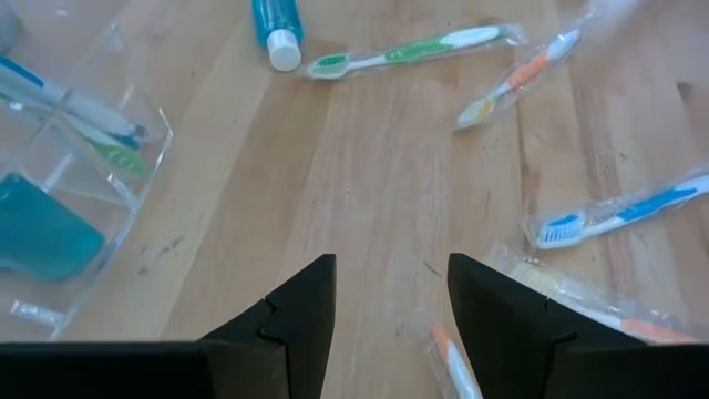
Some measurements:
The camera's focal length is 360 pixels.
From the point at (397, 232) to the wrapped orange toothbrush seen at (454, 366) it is 7.7 centimeters.
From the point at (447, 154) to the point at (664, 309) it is 15.2 centimeters.
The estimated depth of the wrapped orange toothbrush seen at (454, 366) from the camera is 17.3 centimeters.
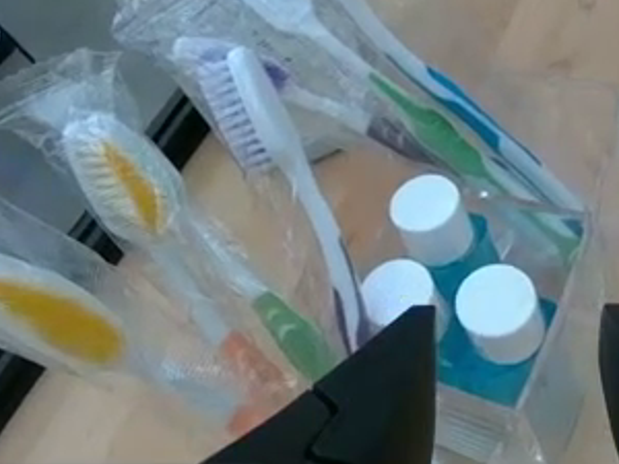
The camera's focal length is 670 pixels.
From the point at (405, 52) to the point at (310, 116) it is 3.6 centimeters.
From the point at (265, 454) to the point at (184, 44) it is 13.3 centimeters.
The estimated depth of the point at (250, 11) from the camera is 18.9 centimeters.
